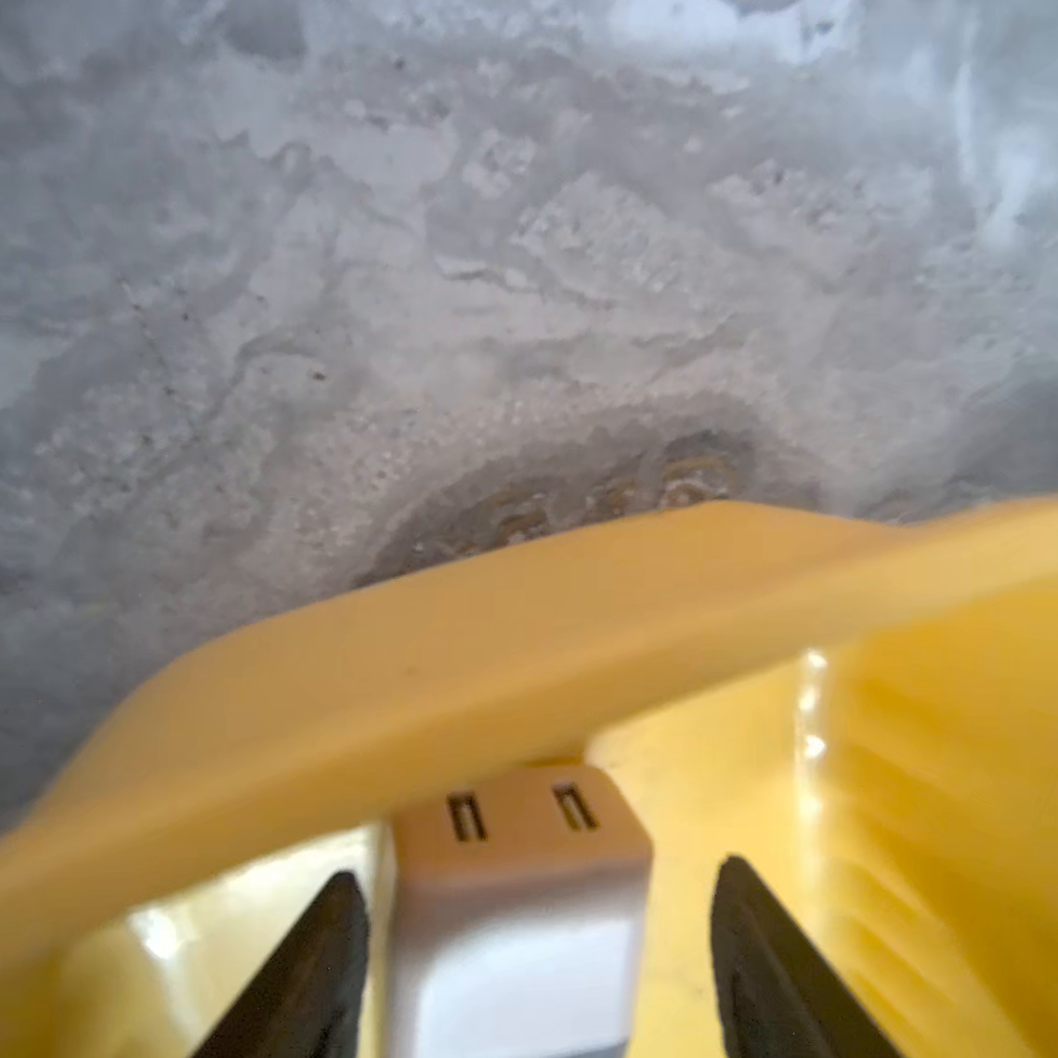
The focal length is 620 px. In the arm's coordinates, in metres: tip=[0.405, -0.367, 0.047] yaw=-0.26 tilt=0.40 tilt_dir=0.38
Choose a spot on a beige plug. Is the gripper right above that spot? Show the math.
Beige plug: at (551, 1003)
Spot straight below the gripper: (541, 885)
Error right in the image ≈ -0.003 m
Error up in the image ≈ -0.006 m
Image right, in the arm's axes = (cos(yaw), sin(yaw)) = (cos(-0.26), sin(-0.26)) = (0.966, -0.257)
Image up, in the arm's axes = (-sin(yaw), cos(yaw)) = (0.257, 0.966)
Move = error right × image right + error up × image up = -0.003 × (0.966, -0.257) + (-0.006) × (0.257, 0.966) = (-0.004, -0.005) m
New position = tip + move = (0.405, -0.367) + (-0.004, -0.005) = (0.401, -0.372) m
Distance to move = √((-0.004)² + (-0.005)²) = 0.006 m
Lined up (within 0.02 m)? 0.006 < 0.02, so yes
